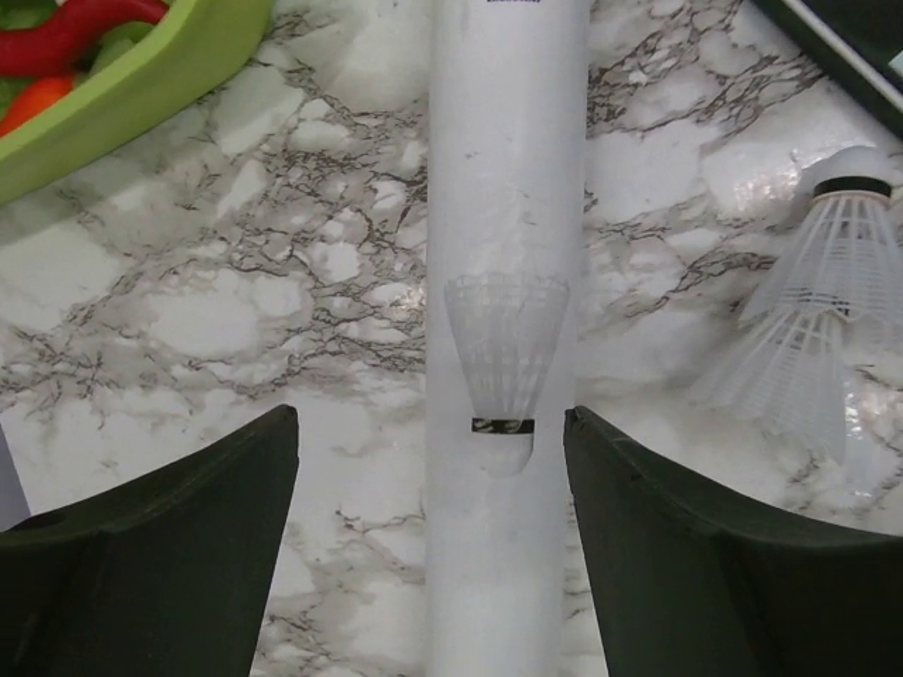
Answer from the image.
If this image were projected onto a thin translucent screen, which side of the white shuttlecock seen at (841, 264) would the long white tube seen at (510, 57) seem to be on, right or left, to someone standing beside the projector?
Left
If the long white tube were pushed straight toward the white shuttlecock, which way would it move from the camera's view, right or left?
Right
